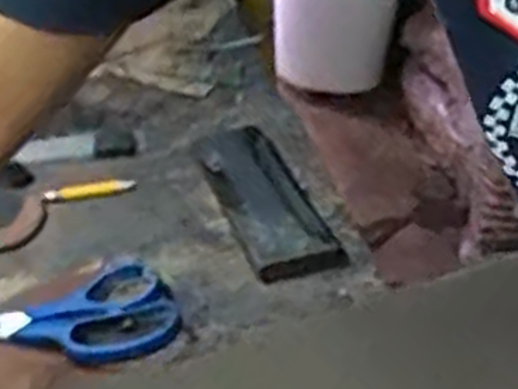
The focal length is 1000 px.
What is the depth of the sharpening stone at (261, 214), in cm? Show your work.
Edge pixels: (223, 129), (307, 275)
True size ≈ 10.9 cm
Size in the image = sqrt((307 - 223)^2 + (275 - 129)^2) = 168 px
Distance = focal length * true size / size in the image = 1000 * 10.9 / 168 = 64.9 cm
